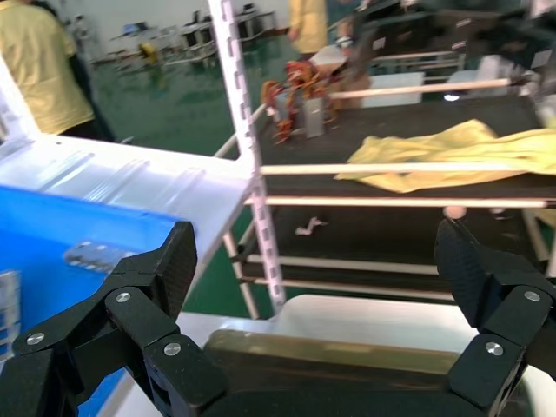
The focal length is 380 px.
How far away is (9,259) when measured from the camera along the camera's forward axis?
19.47 inches

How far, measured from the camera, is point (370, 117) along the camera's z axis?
154.3 cm

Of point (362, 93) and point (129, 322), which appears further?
point (362, 93)

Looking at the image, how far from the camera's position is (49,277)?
0.469 meters

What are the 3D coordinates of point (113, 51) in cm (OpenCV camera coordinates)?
(-256.5, -245.0, 600.0)

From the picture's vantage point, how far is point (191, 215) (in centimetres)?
58.2

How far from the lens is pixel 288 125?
154.9 centimetres

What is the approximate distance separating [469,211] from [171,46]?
5410 millimetres

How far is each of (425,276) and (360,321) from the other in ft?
2.175

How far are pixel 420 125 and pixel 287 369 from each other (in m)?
1.119

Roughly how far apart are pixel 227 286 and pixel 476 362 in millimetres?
2047

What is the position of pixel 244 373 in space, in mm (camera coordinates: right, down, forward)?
(-56, 279, 635)

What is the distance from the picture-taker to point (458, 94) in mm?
1633

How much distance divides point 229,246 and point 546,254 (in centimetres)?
111.5

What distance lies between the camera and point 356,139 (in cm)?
141.0

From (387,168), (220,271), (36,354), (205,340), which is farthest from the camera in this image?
(220,271)

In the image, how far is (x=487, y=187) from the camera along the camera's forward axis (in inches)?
40.72

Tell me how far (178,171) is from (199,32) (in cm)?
555.6

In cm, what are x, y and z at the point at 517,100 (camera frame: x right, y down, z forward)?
(96.3, -43.6, 147.7)

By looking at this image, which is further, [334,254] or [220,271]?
[220,271]

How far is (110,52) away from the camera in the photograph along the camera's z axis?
6.011 meters

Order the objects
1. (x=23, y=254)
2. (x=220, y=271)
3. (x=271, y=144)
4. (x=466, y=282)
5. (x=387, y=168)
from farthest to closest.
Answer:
1. (x=220, y=271)
2. (x=271, y=144)
3. (x=387, y=168)
4. (x=23, y=254)
5. (x=466, y=282)
